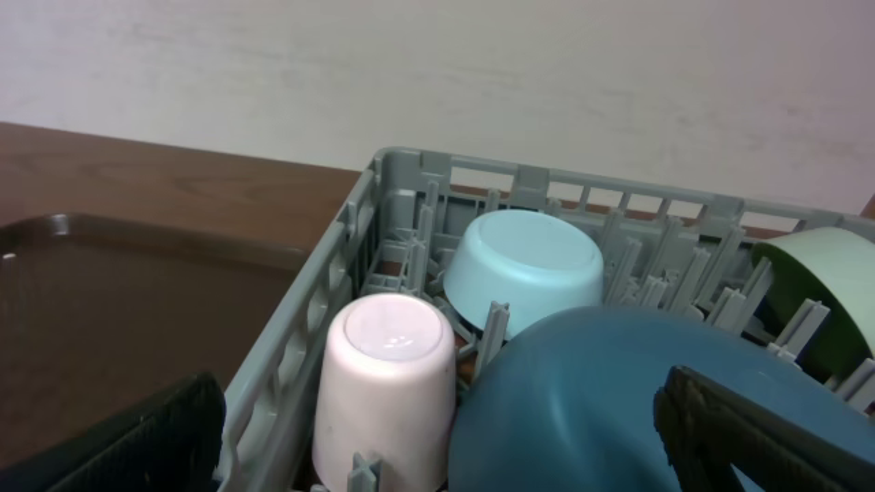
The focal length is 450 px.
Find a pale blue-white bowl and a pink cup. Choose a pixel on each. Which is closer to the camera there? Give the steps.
Pale blue-white bowl: pixel (527, 264), depth ≈ 28.2 cm
Pink cup: pixel (387, 387), depth ≈ 18.0 cm
Compare the depths: 18.0 < 28.2
Answer: pink cup
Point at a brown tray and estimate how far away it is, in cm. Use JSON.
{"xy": [138, 302], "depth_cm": 34.1}
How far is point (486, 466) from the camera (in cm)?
17.2
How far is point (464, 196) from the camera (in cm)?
44.1
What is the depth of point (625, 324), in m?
0.21
